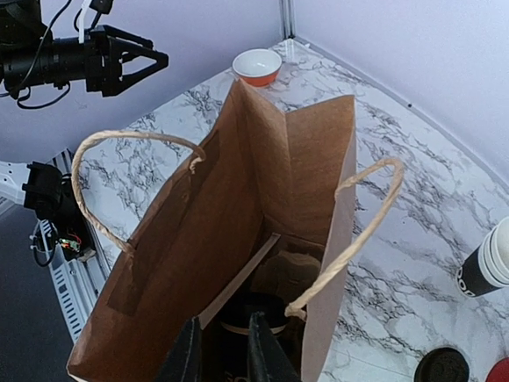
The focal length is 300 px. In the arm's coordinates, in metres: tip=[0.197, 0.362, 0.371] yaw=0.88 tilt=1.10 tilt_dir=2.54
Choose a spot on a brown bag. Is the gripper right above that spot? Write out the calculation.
Brown bag: at (268, 169)
Where the gripper would land: (267, 360)
Gap right in the image ≈ 0.023 m
Gap up in the image ≈ 0.170 m
Image right, in the arm's axes = (cos(yaw), sin(yaw)) = (cos(0.88), sin(0.88)) = (0.637, 0.771)
Image up, in the arm's axes = (-sin(yaw), cos(yaw)) = (-0.771, 0.637)
Move = gap right * image right + gap up * image up = 0.023 * (0.637, 0.771) + 0.170 * (-0.771, 0.637) = (-0.116, 0.126) m
Goal = tip + move = (0.197, 0.362) + (-0.116, 0.126) = (0.081, 0.488) m
Length of the move = sqrt((-0.116)^2 + 0.126^2) = 0.171 m
Lined up (within 0.02 m)? 0.171 >= 0.02, so no
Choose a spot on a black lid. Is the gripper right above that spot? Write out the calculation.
Black lid: at (443, 369)
Where the gripper would land: (267, 360)
Gap right in the image ≈ 0.255 m
Gap up in the image ≈ -0.063 m
Image right, in the arm's axes = (cos(yaw), sin(yaw)) = (cos(0.88), sin(0.88)) = (0.637, 0.771)
Image up, in the arm's axes = (-sin(yaw), cos(yaw)) = (-0.771, 0.637)
Move = gap right * image right + gap up * image up = 0.255 * (0.637, 0.771) + (-0.063) * (-0.771, 0.637) = (0.211, 0.156) m
Goal = tip + move = (0.197, 0.362) + (0.211, 0.156) = (0.408, 0.518) m
Length of the move = sqrt(0.211^2 + 0.156^2) = 0.262 m
Lined up (within 0.02 m)? 0.262 >= 0.02, so no
